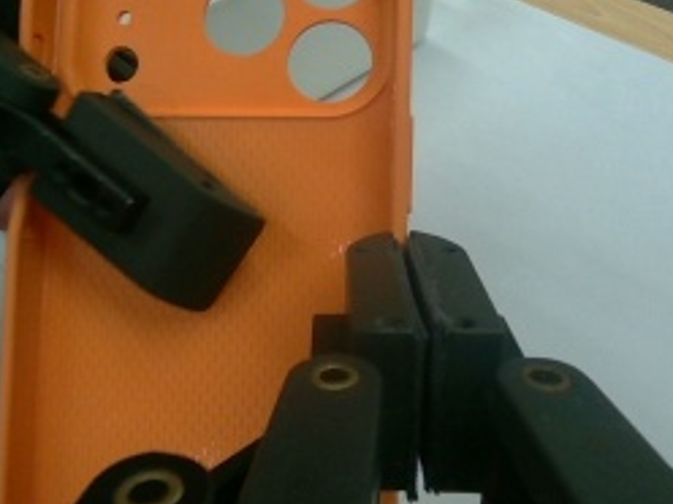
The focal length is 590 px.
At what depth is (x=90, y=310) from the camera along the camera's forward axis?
10.6 centimetres

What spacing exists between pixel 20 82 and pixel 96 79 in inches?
0.60

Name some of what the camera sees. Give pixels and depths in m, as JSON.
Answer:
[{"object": "case", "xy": [177, 369], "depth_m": 0.105}]

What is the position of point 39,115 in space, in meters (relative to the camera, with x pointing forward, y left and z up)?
(0.098, 0.049, 0.023)

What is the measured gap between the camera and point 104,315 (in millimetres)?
106

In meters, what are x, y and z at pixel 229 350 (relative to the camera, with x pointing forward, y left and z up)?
(0.107, 0.019, -0.018)

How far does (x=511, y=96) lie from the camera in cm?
36.6

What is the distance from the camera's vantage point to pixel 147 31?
115 millimetres

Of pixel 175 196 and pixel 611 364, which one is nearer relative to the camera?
pixel 175 196

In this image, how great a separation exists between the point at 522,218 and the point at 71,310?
245mm

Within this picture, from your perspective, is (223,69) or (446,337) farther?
(223,69)

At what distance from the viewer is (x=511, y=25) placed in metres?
0.416

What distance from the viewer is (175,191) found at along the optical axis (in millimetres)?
101

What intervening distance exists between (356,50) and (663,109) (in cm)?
19.0

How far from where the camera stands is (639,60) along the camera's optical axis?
0.383m

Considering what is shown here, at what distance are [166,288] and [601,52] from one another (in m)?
0.382

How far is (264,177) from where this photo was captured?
11.0 centimetres

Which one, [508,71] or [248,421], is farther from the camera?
[508,71]
